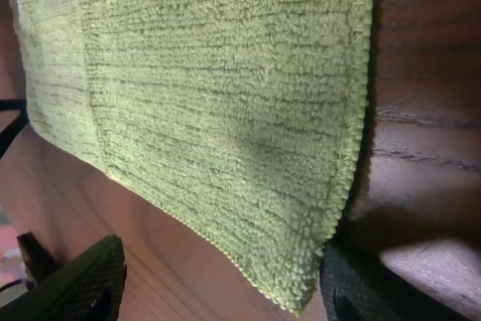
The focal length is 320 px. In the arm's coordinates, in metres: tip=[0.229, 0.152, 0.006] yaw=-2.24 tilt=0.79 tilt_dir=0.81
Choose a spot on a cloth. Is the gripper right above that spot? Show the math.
Cloth: at (195, 61)
Spot straight below the gripper: (261, 230)
Error right in the picture ≈ -0.035 m
Error up in the picture ≈ 0.052 m
Picture right, in the arm's axes = (cos(yaw), sin(yaw)) = (cos(-2.24), sin(-2.24)) = (-0.620, -0.784)
Picture up, in the arm's axes = (-sin(yaw), cos(yaw)) = (0.784, -0.620)
Move = error right × picture right + error up × picture up = -0.035 × (-0.620, -0.784) + 0.052 × (0.784, -0.620) = (0.062, -0.005) m
Goal = tip + move = (0.229, 0.152) + (0.062, -0.005) = (0.291, 0.147) m
Distance to move = √(0.062² + (-0.005)²) = 0.062 m
Lined up (within 0.02 m)? 0.062 ≥ 0.02, so no
